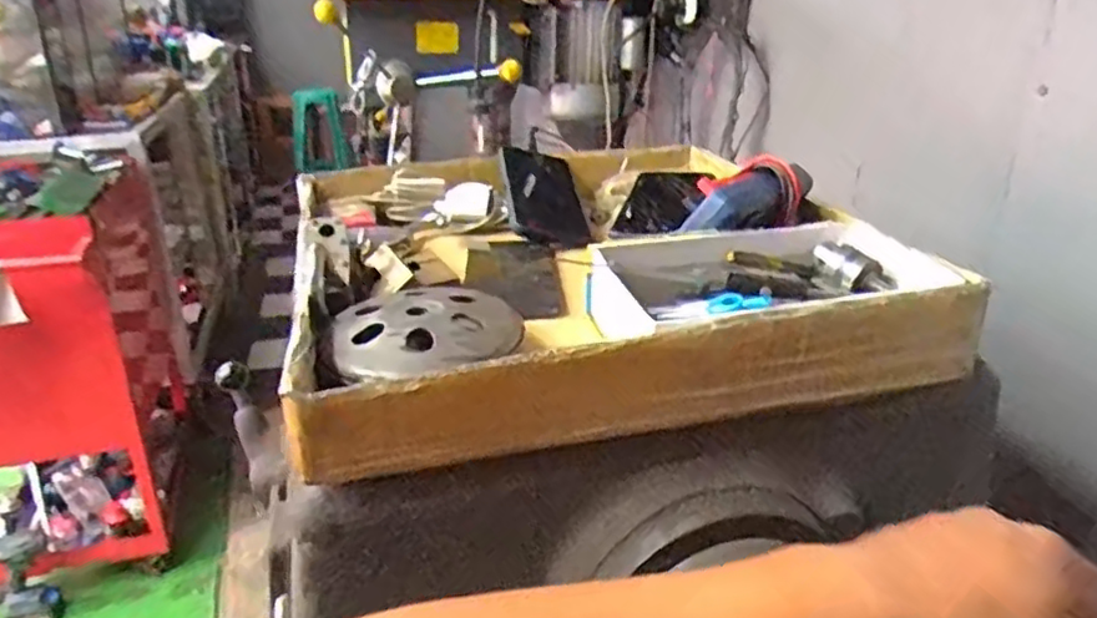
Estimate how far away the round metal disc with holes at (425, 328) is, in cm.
50.5
